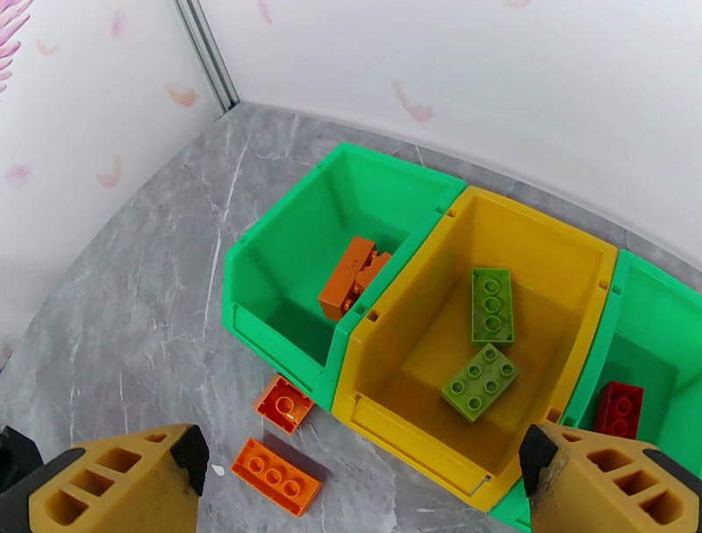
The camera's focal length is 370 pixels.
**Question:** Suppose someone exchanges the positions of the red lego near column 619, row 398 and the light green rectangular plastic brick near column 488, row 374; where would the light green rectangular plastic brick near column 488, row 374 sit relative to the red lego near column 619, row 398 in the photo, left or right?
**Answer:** right

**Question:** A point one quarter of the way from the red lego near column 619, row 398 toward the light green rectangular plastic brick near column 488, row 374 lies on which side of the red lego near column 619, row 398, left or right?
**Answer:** left

